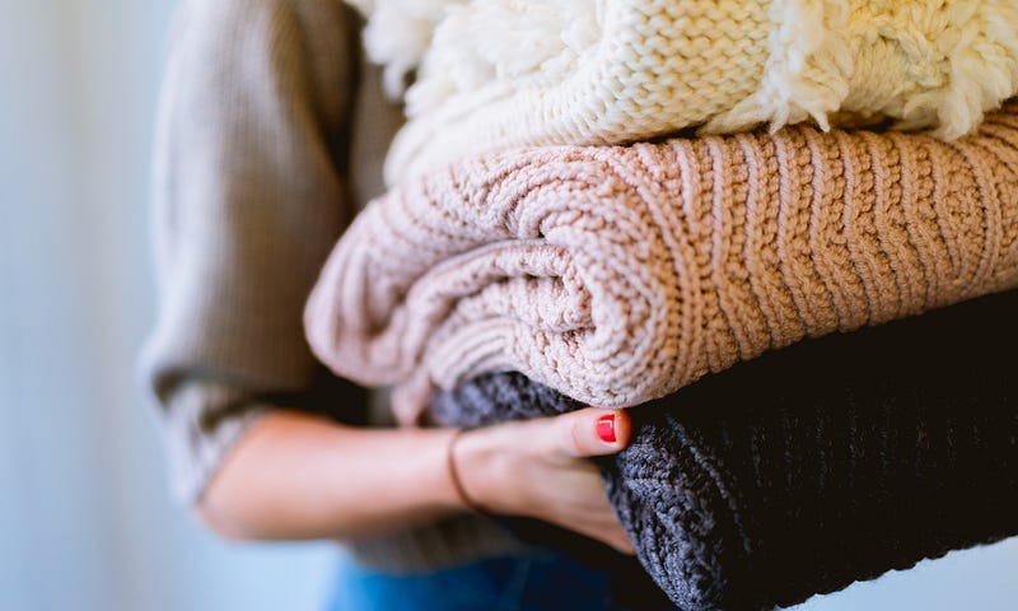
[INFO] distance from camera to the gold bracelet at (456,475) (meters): 0.886
